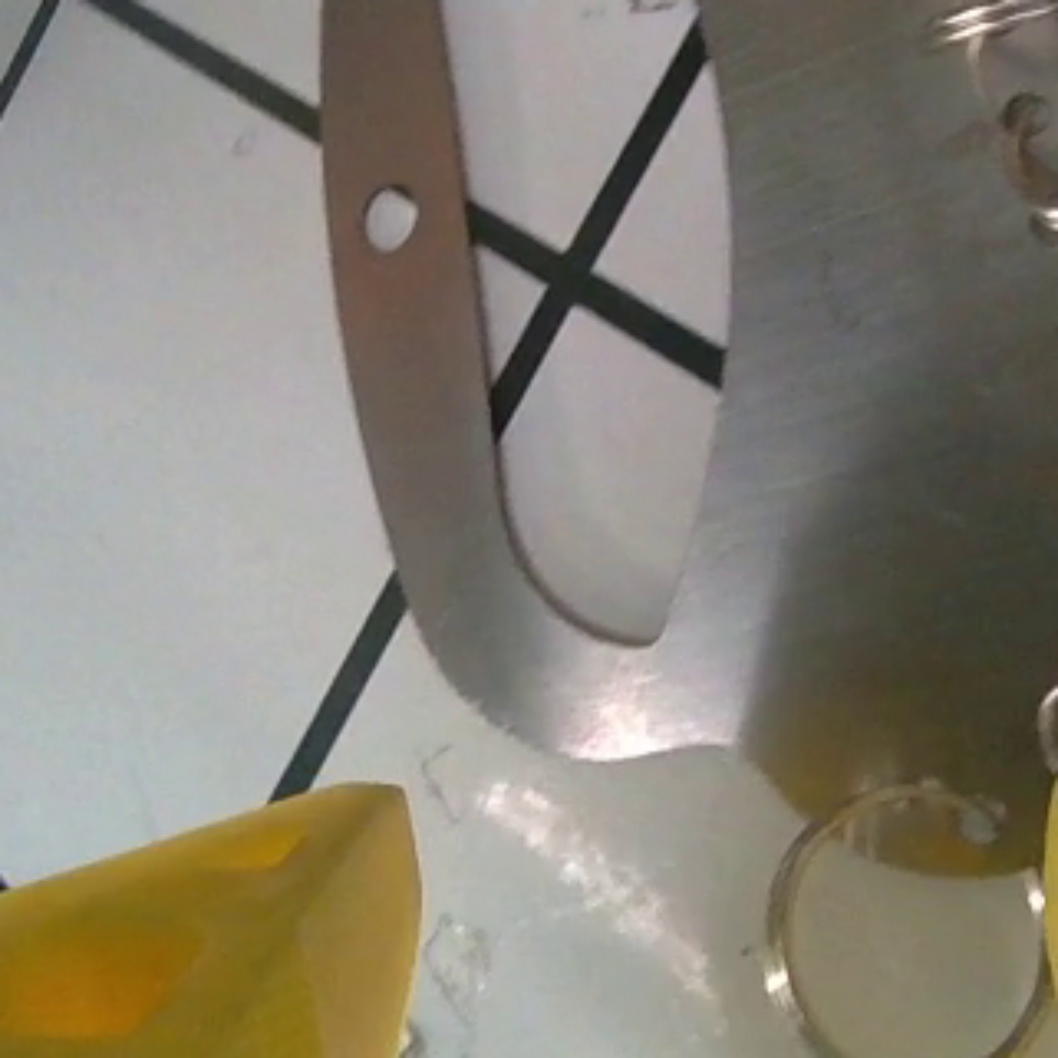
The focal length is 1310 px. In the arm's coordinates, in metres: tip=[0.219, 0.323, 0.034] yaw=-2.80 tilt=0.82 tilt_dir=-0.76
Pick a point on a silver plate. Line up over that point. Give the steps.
Silver plate: at (904, 552)
Where the gripper would land: (840, 819)
Error right in the picture ≈ 0.008 m
Error up in the picture ≈ 0.022 m
Picture right, in the arm's axes = (cos(yaw), sin(yaw)) = (cos(-2.80), sin(-2.80)) = (-0.942, -0.335)
Picture up, in the arm's axes = (-sin(yaw), cos(yaw)) = (0.335, -0.942)
Move = error right × picture right + error up × picture up = 0.008 × (-0.942, -0.335) + 0.022 × (0.335, -0.942) = (0.000, -0.023) m
Goal = tip + move = (0.219, 0.323) + (0.000, -0.023) = (0.219, 0.300) m
Distance to move = √(0.000² + (-0.023)²) = 0.023 m
Lined up before the move (within 0.02 m)? 0.023 ≥ 0.02, so no
